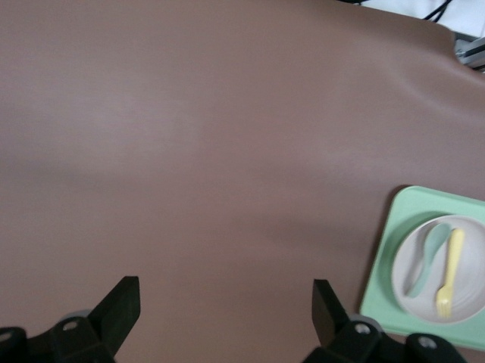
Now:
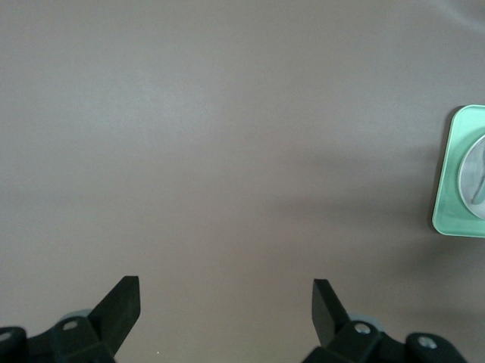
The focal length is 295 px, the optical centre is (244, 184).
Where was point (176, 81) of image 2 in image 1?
[75, 104]
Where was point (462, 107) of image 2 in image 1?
[407, 186]
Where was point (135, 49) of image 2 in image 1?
[26, 57]
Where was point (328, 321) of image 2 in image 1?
on the gripper
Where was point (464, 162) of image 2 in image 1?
[402, 250]
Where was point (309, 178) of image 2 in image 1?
[223, 243]
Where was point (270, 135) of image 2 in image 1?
[182, 186]
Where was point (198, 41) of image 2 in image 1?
[107, 62]
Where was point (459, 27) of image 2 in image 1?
[411, 98]
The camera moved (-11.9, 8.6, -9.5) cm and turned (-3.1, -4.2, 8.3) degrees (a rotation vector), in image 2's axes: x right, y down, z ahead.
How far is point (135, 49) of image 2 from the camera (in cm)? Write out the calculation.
Same point in image 1: (26, 57)
Lens distortion: small
With the camera's turn undone = (26, 57) rotated by (3.1, 4.2, -8.3) degrees = (37, 76)
Parallax in x = 37 - 135 = -98 px
Pixels from centre = 37 - 244 = -207 px
Depth = (focal length * move right - pixels from centre * move ahead) / parallax = (295 * (-11.9) - (-207) * (-9.5)) / (-98) = (-3510.5 - 1966.5) / (-98) = -5477 / (-98) = 55.9 cm
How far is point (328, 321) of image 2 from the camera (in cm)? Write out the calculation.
Same point in image 1: it moves with the camera, so can't triangulate
Depth by eye: about 12.0 cm
